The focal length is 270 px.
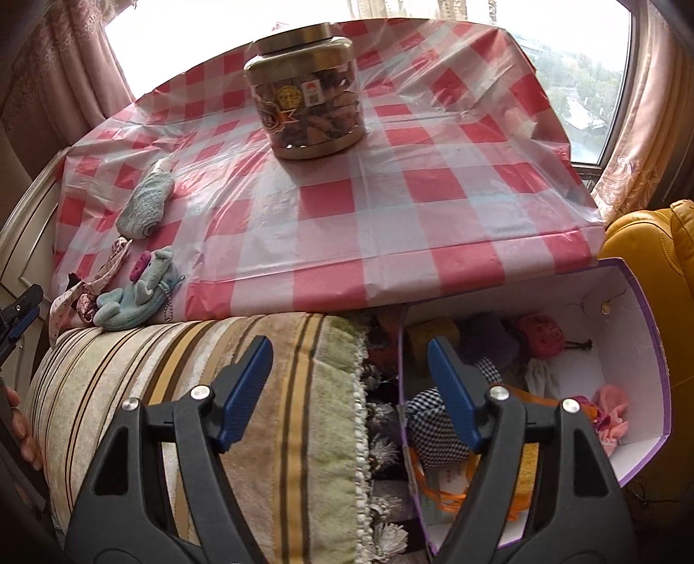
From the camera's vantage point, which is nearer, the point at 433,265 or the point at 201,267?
the point at 433,265

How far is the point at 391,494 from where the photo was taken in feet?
0.444

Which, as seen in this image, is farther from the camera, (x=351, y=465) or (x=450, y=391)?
(x=351, y=465)

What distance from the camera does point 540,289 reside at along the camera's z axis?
240 millimetres

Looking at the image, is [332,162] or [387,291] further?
[332,162]

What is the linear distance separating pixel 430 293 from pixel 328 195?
0.145 meters

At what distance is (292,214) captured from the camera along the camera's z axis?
0.849ft

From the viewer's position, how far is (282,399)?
0.408 ft

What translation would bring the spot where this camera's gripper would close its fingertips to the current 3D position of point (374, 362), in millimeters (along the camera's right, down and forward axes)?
(17, 35, 71)

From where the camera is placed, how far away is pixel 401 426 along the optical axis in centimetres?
16.6

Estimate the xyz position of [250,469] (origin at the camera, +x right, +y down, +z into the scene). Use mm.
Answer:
(-46, 91, 90)

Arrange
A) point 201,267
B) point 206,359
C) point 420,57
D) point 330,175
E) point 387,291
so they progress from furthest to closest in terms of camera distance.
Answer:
point 420,57, point 330,175, point 201,267, point 387,291, point 206,359

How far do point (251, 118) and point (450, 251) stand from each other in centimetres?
49.8

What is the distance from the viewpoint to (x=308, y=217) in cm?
25.2

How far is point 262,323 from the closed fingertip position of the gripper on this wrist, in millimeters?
76

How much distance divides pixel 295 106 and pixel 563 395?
18.69 inches

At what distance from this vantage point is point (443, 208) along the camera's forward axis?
0.772 ft

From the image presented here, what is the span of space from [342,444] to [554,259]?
0.220 meters

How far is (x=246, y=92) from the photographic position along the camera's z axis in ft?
1.645

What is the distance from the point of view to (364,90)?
0.451 meters

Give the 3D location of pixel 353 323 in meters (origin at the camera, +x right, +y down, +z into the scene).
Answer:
(0.002, 0.041, 0.203)

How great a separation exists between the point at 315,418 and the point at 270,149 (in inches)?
14.05

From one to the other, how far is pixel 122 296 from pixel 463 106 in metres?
0.530

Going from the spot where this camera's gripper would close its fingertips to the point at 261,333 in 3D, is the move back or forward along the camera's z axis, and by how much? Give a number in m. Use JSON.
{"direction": "forward", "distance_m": 0.034}

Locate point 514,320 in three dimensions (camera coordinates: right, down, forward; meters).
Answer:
(0.196, 0.060, 0.272)

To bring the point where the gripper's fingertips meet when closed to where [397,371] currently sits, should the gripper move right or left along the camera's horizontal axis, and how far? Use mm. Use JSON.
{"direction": "right", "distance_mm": 35}

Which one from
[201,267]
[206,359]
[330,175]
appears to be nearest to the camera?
[206,359]
